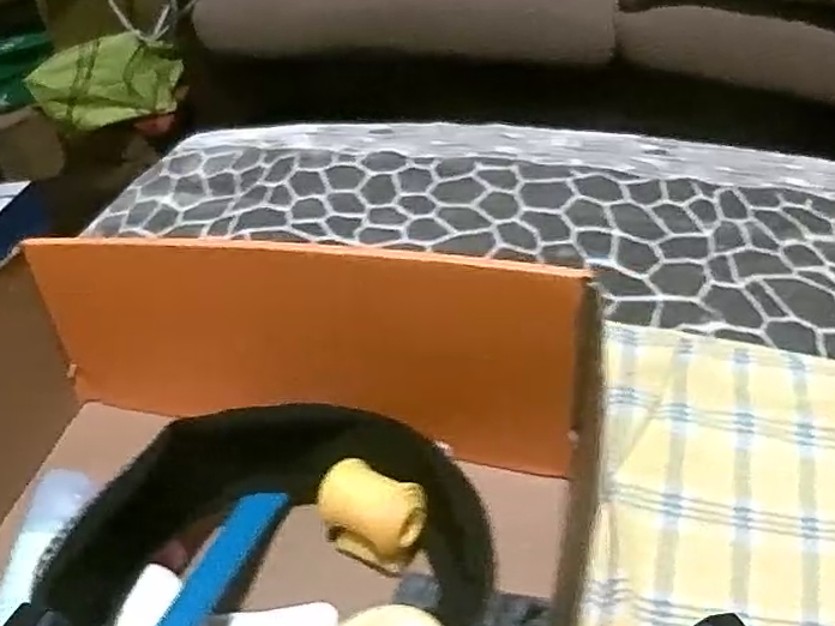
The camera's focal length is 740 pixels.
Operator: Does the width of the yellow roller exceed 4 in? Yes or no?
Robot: no
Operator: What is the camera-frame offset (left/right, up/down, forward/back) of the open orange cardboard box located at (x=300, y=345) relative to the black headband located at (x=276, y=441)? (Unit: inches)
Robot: 0.3 in to the right, then 1.4 in up, then 0.4 in forward
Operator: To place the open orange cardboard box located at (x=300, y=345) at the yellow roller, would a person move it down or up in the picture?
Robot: down
